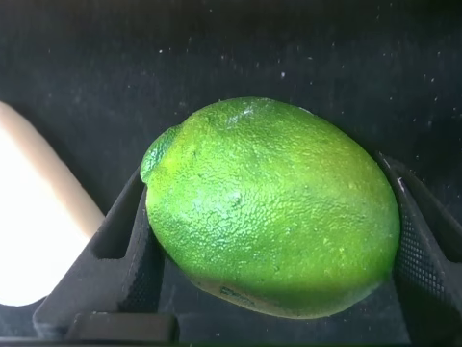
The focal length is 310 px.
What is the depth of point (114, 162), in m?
0.129
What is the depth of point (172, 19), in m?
0.108
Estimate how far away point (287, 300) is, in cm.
8.3
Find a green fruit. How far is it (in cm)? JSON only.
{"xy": [271, 203], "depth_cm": 7.8}
